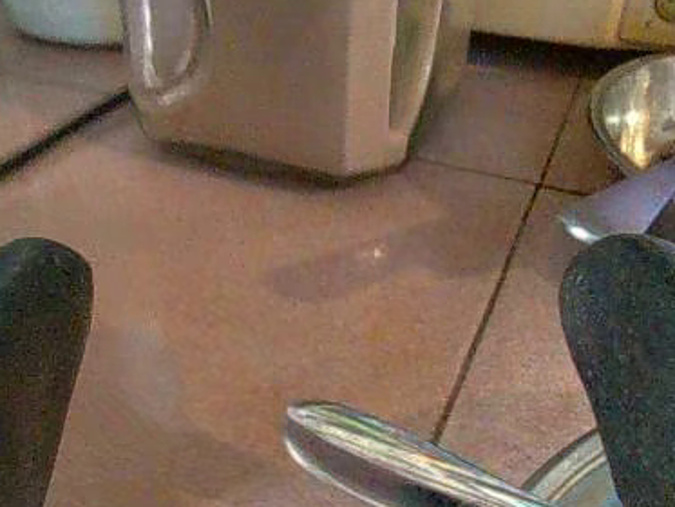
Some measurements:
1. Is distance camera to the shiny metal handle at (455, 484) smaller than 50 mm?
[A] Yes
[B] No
B
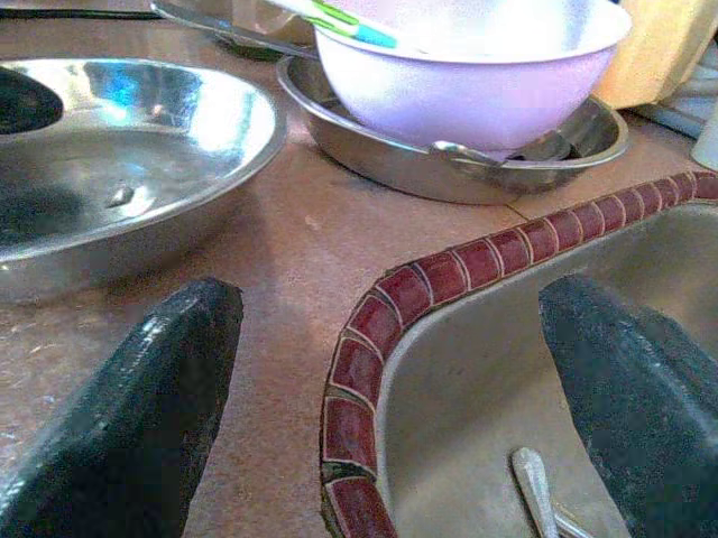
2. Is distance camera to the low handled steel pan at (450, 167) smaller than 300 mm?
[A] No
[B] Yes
B
